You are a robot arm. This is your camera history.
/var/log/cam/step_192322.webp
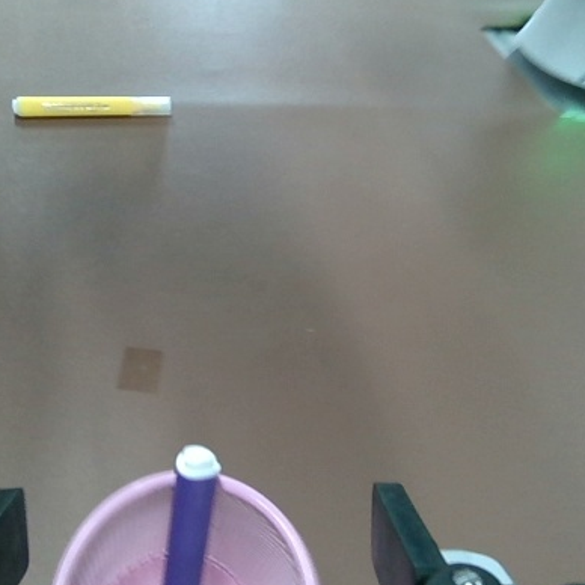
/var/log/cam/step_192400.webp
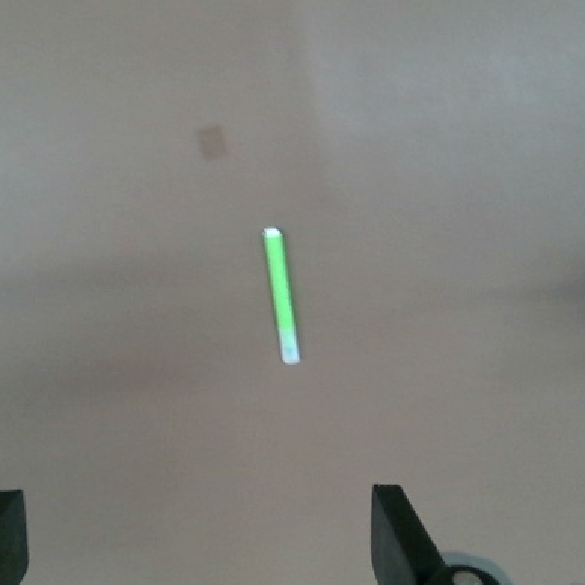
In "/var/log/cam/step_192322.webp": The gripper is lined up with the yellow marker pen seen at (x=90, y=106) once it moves 118 mm left and 179 mm up.
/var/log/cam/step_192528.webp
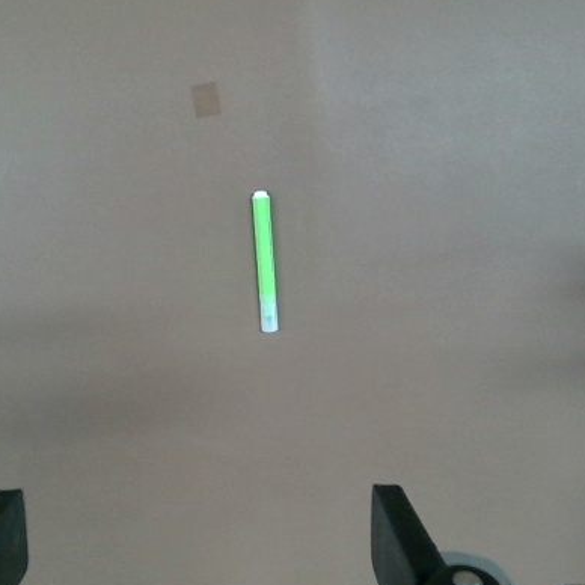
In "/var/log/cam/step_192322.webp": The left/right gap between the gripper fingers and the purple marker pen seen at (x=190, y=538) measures 4 mm left.
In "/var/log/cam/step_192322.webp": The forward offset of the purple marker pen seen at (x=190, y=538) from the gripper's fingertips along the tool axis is 13 mm.
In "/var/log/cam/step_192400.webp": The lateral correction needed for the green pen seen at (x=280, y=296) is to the right.
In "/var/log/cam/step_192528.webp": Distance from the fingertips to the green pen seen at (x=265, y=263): 397 mm.
